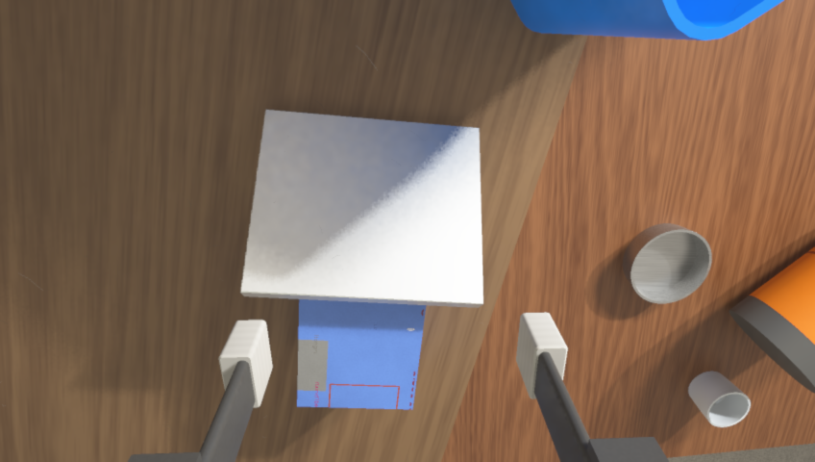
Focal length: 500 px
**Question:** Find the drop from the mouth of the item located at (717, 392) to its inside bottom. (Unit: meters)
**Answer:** 0.018

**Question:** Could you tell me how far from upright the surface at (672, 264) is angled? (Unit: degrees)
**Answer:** 90

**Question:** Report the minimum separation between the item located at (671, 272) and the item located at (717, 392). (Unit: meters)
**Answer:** 0.080

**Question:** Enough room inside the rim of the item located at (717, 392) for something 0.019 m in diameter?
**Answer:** Yes.

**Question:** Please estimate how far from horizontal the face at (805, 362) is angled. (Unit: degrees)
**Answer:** 25

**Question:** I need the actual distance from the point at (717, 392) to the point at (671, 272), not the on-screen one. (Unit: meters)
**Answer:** 0.095

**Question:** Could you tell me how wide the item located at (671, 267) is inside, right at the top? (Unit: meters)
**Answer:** 0.047

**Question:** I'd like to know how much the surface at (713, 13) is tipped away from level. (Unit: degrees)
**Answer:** 90

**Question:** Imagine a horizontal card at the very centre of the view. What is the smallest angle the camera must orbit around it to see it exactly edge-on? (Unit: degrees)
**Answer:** 67

